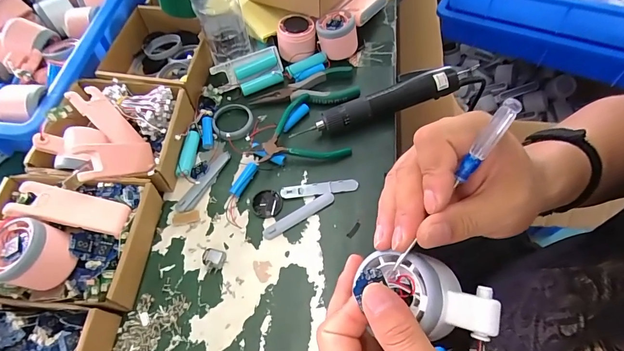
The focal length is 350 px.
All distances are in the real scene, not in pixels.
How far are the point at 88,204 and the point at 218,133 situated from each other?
185 mm

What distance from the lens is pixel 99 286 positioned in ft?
1.163

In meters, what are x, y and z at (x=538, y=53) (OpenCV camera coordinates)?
(0.424, -0.228, 0.664)

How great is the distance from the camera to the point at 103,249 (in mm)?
367

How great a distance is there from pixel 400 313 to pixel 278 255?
0.227 metres

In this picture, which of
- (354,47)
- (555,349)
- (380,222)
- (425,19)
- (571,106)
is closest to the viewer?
(380,222)

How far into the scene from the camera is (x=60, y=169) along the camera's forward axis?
1.356 feet

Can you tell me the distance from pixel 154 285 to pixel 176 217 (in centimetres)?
8.1

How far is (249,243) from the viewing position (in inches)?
16.35

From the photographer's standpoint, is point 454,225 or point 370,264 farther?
point 370,264

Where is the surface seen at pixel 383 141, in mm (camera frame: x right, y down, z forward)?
(98, -46, 483)

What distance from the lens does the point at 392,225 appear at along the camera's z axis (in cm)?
23.0

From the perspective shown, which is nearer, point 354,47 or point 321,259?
point 321,259

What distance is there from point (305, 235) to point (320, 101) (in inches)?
7.91

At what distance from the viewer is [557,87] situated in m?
0.910

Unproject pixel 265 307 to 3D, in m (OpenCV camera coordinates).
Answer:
(-0.050, 0.140, 0.377)

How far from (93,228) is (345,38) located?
408 mm

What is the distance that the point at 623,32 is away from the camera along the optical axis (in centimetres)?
58.4

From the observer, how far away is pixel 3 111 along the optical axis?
1.483 feet

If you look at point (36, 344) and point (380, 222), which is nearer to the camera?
point (380, 222)

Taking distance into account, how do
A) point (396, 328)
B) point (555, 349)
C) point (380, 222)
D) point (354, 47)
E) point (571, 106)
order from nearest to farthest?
point (396, 328), point (380, 222), point (555, 349), point (354, 47), point (571, 106)

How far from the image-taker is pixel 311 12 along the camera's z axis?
561 millimetres

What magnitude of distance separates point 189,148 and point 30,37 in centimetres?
30.3
